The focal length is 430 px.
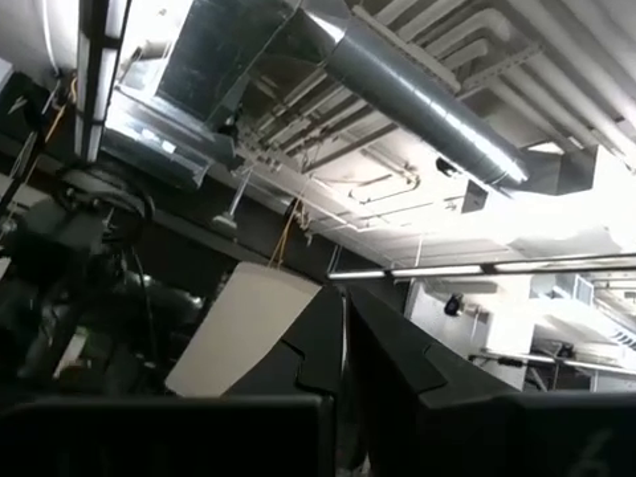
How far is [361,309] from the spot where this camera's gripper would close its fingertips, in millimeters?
20

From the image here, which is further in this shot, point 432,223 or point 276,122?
point 432,223

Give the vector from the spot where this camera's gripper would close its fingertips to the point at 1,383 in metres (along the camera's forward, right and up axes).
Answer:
(0.199, -0.239, -0.087)

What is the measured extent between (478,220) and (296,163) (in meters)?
1.680

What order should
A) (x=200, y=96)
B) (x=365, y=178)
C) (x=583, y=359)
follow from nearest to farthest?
(x=200, y=96) < (x=365, y=178) < (x=583, y=359)

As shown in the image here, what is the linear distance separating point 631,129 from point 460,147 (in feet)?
3.198

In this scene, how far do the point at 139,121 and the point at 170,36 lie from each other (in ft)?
3.810

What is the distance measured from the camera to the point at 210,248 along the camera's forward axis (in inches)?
183.04

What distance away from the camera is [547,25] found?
6.864 feet

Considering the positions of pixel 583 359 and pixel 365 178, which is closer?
pixel 365 178

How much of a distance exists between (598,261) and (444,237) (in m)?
1.347

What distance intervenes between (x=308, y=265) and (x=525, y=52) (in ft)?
10.734

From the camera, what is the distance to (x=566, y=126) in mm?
2603

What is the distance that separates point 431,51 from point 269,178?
217.2cm

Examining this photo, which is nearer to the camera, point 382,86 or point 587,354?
point 382,86

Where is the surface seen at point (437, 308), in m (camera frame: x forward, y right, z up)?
(5.154, 1.417, -0.822)

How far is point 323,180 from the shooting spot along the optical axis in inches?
162.41

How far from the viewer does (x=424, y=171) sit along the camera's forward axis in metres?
3.488

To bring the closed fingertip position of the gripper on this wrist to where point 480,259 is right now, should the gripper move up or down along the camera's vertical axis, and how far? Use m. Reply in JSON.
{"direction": "down", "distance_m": 0.185}

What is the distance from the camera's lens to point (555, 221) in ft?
10.073

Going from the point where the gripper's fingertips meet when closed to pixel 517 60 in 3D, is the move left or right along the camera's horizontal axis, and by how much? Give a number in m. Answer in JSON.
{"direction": "right", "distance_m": 1.059}

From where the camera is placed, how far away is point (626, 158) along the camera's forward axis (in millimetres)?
2685

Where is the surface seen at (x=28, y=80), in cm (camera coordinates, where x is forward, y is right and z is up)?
(366.5, -250.6, 137.1)

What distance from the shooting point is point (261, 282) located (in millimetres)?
668

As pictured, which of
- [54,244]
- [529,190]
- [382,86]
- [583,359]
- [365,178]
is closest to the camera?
[54,244]

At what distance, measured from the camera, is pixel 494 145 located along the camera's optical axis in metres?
2.595

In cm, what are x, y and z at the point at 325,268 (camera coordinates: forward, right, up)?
(507.3, 8.2, -34.6)
